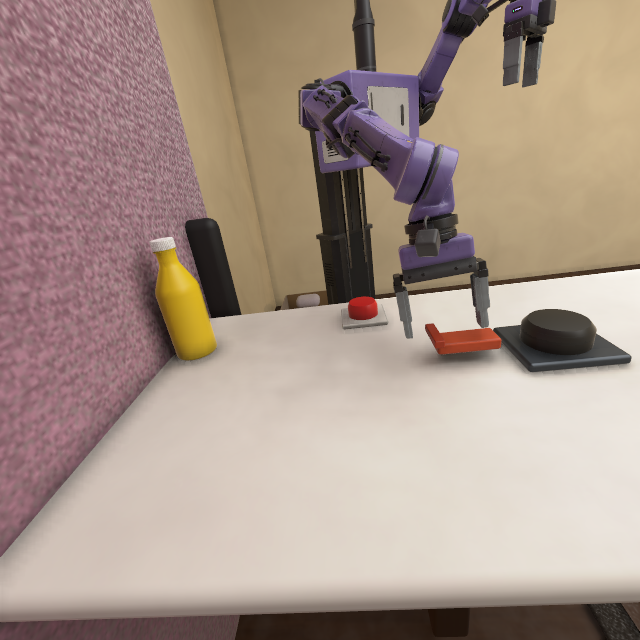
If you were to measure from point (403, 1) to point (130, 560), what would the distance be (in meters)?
2.973

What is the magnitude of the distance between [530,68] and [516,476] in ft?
2.777

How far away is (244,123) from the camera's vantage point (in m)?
2.443

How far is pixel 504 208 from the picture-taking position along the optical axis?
2617 mm

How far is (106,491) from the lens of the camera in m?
0.373

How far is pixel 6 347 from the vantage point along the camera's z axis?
13.58 inches

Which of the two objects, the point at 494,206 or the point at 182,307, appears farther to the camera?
the point at 494,206

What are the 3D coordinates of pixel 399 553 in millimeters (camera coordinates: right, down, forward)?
(65, 189, 272)

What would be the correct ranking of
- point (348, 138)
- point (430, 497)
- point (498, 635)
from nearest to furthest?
point (430, 497)
point (348, 138)
point (498, 635)

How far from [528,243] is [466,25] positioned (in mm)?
2233

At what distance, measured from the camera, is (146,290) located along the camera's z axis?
596mm

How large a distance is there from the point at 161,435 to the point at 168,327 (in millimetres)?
221

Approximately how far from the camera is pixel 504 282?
2796 millimetres

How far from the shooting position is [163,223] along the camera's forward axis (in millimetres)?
679

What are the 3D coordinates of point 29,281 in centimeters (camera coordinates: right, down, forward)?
(-32.7, -4.3, 37.8)

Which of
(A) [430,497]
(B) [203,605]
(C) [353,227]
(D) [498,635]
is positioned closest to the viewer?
(B) [203,605]

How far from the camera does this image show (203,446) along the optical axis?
1.365ft

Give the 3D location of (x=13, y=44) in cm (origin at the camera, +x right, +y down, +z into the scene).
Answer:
(-35.7, -32.1, 39.1)

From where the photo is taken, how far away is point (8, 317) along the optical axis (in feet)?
1.150

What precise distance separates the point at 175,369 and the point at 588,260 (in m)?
3.326

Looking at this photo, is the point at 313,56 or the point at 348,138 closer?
the point at 348,138

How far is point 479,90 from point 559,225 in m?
1.202

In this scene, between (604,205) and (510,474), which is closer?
(510,474)
